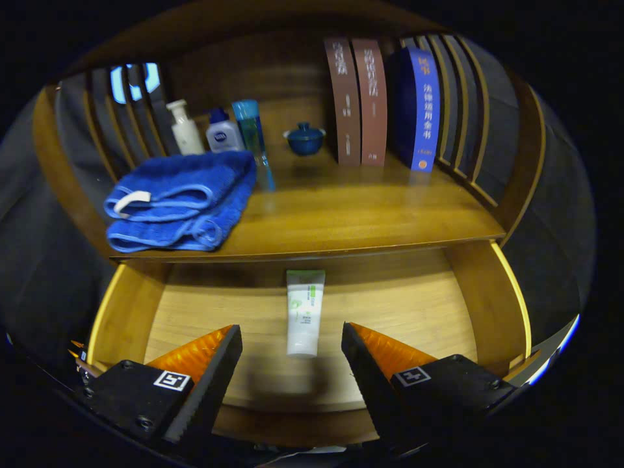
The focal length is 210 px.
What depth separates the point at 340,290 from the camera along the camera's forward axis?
28.5 centimetres

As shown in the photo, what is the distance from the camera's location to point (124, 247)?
18.9 cm

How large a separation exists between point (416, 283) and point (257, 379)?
0.264 m

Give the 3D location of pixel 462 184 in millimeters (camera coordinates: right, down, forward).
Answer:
(246, -93, 272)

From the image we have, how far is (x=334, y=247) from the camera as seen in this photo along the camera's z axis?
190 millimetres

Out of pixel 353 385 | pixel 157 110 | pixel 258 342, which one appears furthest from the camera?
pixel 157 110

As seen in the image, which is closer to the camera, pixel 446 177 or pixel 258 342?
pixel 258 342

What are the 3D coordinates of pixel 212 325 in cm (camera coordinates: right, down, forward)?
(-13.3, 14.4, 24.3)

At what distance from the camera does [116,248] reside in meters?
0.181

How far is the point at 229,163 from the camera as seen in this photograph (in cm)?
22.5

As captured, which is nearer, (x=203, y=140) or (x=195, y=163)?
(x=195, y=163)

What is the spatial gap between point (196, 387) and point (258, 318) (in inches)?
8.22

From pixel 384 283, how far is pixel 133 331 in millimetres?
373

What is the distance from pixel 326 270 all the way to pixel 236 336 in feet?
0.660

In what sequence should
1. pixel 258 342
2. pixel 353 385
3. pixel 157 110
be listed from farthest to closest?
pixel 157 110 → pixel 258 342 → pixel 353 385

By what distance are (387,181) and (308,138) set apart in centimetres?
15.5

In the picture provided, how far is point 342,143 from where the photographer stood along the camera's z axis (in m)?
0.302

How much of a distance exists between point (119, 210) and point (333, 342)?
318 millimetres

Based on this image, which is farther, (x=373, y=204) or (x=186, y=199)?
(x=373, y=204)

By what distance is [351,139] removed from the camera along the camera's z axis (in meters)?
0.294

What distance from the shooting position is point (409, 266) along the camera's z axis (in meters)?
0.307

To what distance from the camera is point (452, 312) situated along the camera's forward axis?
0.240 m

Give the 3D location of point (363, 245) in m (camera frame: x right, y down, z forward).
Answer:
(0.046, 0.011, 0.189)
